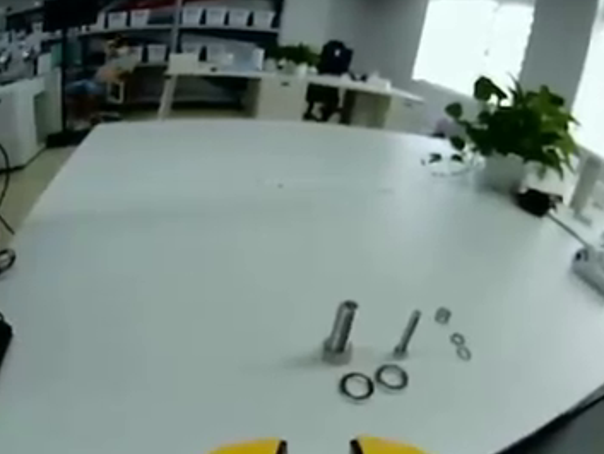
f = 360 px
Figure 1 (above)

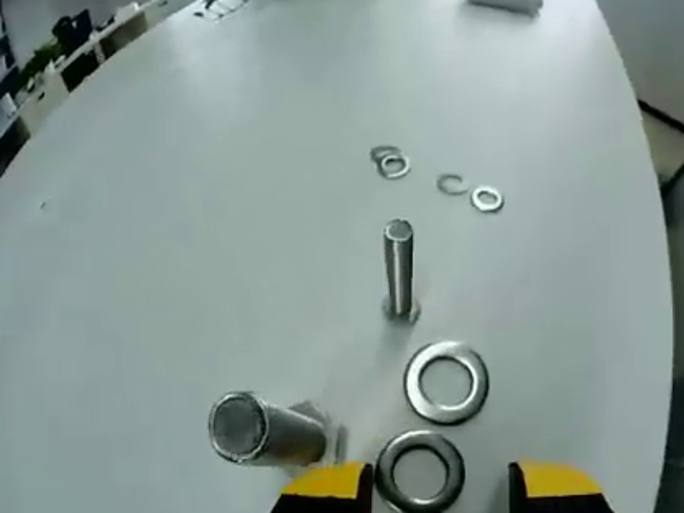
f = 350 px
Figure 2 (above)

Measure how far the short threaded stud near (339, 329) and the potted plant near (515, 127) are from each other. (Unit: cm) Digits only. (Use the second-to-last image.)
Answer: 87.9
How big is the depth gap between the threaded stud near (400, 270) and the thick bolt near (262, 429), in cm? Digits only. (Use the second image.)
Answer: 4.4
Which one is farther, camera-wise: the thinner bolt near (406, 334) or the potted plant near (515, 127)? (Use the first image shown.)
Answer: potted plant
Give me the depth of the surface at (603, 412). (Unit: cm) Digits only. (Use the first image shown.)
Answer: 30.1
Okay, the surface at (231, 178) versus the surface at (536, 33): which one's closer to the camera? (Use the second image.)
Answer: surface at (231, 178)
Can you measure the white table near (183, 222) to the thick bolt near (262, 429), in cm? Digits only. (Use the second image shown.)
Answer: 18.3
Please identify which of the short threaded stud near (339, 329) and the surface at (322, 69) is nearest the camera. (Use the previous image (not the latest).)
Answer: short threaded stud near (339, 329)
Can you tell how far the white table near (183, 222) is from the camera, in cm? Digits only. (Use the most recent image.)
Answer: 22.1
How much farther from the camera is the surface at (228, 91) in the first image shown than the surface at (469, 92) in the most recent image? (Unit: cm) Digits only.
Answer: 453.5
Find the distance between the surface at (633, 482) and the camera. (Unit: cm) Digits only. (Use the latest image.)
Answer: 9.0
